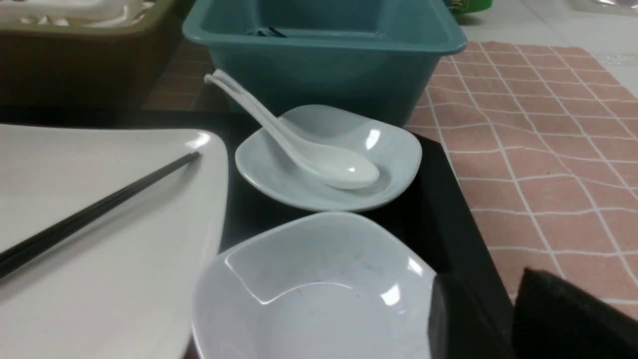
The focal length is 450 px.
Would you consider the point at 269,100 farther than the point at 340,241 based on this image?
Yes

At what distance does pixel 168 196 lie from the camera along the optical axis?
1.049 feet

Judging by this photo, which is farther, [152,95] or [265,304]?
[152,95]

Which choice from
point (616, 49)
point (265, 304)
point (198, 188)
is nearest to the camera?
point (265, 304)

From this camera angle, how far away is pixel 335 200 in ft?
1.038

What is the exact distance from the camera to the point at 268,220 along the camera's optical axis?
1.020 feet

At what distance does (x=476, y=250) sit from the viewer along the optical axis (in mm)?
266

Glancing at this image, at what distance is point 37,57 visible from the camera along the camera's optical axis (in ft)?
1.177

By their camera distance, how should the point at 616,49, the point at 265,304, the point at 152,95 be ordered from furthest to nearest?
the point at 616,49 → the point at 152,95 → the point at 265,304

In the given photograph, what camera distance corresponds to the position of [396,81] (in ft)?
1.273

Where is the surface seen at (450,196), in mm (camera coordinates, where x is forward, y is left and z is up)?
(304, -82, -6)

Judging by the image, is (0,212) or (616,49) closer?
(0,212)

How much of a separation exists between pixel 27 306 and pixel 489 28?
69.3cm

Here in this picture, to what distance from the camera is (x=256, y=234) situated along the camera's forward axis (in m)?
0.300

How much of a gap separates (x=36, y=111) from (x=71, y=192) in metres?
0.125

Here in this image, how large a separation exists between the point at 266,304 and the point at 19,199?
0.194m

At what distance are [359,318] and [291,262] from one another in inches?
2.00

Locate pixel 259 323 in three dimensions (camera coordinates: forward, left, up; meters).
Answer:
(0.245, 0.037, -0.073)

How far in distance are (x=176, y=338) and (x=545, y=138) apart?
0.381m

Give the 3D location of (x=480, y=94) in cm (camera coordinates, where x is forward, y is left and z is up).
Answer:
(51.4, -17.2, 10.6)

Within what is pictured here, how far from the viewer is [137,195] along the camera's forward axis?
1.049 ft

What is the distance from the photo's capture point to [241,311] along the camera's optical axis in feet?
0.799

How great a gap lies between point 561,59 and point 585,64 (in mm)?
31
